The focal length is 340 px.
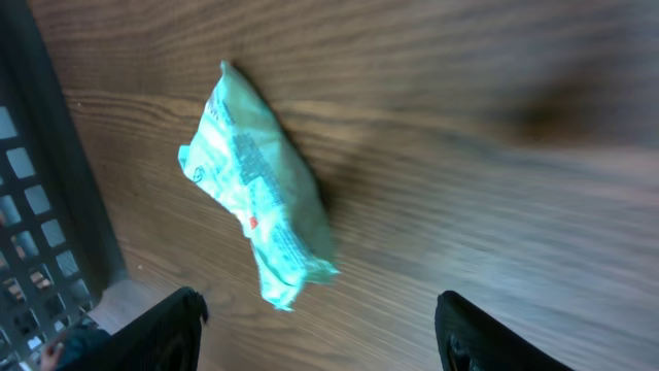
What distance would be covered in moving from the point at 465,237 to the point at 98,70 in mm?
294

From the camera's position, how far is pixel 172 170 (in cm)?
25.7

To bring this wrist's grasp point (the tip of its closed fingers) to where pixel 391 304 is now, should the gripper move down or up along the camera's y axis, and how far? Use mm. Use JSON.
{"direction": "down", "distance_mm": 31}

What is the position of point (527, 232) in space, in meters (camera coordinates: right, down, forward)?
(0.078, 0.019, 0.128)

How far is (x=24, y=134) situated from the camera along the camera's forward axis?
295 millimetres

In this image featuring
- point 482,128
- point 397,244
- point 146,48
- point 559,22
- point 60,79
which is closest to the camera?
point 559,22

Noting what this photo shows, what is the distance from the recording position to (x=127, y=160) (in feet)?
0.961

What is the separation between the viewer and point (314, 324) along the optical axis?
22.8 cm

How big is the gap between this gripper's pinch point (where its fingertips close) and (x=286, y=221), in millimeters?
60

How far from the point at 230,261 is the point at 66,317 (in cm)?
23.1

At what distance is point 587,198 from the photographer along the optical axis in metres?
0.113

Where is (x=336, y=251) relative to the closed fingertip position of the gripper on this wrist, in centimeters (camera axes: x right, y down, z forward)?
(0.6, 0.4, 9.5)

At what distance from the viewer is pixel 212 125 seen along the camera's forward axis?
17.3cm

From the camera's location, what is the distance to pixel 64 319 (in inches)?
13.61

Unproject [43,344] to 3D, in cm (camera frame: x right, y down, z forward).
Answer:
(-28.4, 16.2, 33.3)

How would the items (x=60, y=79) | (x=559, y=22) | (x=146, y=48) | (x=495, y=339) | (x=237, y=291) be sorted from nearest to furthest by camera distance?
(x=495, y=339) → (x=559, y=22) → (x=146, y=48) → (x=237, y=291) → (x=60, y=79)

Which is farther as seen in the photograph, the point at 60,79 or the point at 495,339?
the point at 60,79

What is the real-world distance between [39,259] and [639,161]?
0.438 metres

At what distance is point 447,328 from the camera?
8.8 cm

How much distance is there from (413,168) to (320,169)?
5.0 cm

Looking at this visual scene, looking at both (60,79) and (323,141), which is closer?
(323,141)

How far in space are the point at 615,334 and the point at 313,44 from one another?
0.547ft

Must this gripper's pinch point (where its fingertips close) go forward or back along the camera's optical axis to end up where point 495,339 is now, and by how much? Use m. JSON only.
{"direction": "back", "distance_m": 0.029}

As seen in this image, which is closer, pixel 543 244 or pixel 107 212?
pixel 543 244

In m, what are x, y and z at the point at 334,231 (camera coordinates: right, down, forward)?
(0.004, 0.026, 0.185)

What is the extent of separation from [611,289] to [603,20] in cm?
9.1

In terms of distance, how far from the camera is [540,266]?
0.130 metres
